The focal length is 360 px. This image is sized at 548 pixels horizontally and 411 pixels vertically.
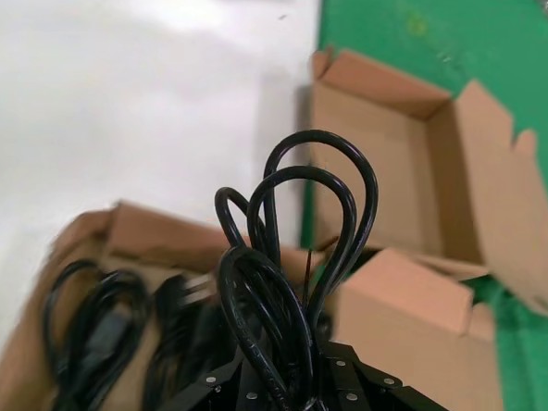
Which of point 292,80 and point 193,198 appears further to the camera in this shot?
point 292,80

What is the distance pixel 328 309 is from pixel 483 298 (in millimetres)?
223

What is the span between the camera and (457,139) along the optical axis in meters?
0.463

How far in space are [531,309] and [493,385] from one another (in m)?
0.090

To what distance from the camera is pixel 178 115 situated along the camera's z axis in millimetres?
388

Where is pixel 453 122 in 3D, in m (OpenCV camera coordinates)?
(0.234, -0.108, 0.476)

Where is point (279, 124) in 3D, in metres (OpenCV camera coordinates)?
(0.006, -0.096, 0.431)

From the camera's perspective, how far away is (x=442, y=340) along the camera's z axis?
0.373 m

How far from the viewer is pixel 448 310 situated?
1.224 ft

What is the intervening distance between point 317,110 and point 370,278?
0.216 m

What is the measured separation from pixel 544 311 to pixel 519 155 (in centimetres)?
28.5

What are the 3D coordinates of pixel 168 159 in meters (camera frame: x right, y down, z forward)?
(-0.106, -0.046, 0.364)

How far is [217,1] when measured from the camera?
0.482 meters

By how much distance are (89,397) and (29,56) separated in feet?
1.071

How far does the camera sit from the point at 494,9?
0.759m

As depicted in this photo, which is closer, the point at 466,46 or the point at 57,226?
the point at 57,226

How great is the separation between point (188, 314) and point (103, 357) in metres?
0.066

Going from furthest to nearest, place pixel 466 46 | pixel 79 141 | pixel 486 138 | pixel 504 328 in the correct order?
pixel 466 46 > pixel 486 138 > pixel 504 328 > pixel 79 141

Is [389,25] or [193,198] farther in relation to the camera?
[389,25]

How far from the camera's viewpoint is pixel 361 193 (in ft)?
1.391

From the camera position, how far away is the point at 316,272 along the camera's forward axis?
0.322m

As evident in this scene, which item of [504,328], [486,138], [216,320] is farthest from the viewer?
[486,138]

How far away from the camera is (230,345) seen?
10.85 inches
